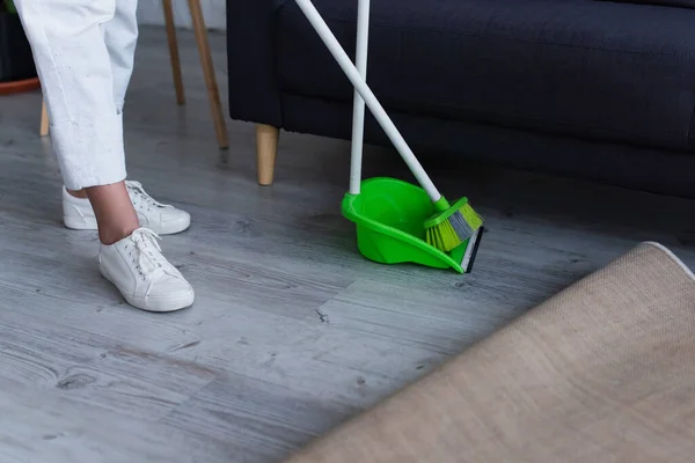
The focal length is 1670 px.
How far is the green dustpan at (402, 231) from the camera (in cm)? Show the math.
Edge pixels: (340, 208), (480, 240)
True span ≈ 27.3 cm
Apparent span = √((480 - 340)² + (240 - 208)²) = 144 px
Depth = focal length × true span / apparent span = 1670 × 27.3 / 144 = 316.6 cm
